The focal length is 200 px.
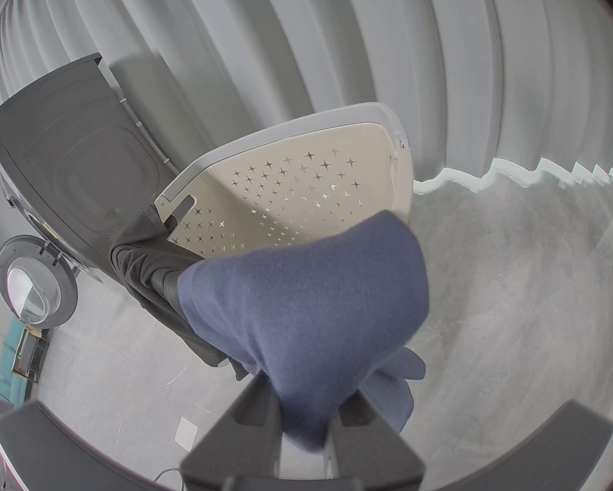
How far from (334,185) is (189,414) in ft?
2.09

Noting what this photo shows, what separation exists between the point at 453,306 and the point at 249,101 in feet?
2.62

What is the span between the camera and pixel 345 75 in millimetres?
405

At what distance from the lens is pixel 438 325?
33.0cm

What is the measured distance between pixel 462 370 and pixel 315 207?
0.41m

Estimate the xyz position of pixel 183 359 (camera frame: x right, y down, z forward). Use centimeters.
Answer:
(-37.0, 34.4, 46.7)

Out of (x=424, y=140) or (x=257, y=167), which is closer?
(x=257, y=167)

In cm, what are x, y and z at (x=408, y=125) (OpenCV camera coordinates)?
(30.4, -35.6, 48.6)

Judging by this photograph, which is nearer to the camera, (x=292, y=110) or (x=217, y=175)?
(x=217, y=175)

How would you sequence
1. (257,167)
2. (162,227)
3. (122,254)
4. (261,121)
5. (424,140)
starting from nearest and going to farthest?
(122,254) < (162,227) < (257,167) < (424,140) < (261,121)

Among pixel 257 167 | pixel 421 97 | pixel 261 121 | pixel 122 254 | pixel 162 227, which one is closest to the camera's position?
pixel 122 254

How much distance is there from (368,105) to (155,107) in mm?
738

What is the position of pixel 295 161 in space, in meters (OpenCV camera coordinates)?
(-0.016, -0.128, 0.283)

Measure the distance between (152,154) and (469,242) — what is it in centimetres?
95.8

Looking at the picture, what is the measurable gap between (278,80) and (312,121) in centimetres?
35.6

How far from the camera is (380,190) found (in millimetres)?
252

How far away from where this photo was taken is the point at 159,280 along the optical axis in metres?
0.18

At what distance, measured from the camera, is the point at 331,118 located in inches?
8.42

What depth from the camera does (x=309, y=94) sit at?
0.50 meters

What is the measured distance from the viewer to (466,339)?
28.9 cm

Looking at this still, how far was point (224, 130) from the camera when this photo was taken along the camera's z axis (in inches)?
22.10

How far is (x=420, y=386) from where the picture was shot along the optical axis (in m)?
0.27

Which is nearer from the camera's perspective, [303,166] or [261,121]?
[303,166]
